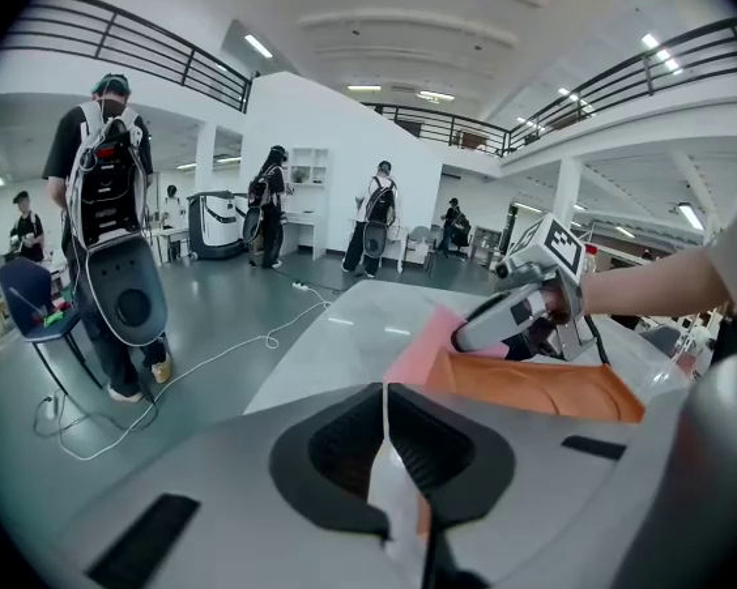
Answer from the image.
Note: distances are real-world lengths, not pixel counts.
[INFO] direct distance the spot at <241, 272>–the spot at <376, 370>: 2.8 m.
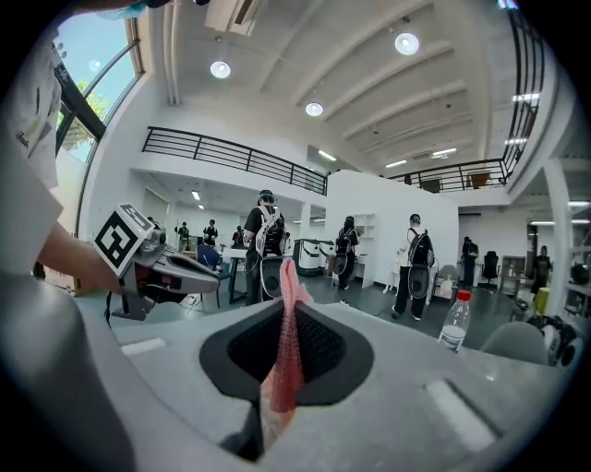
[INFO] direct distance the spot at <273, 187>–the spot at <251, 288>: 3.2 m.
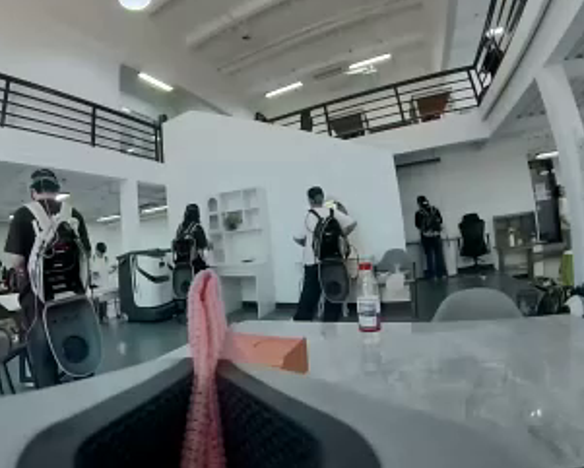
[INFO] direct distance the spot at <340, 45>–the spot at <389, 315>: 6.9 m.
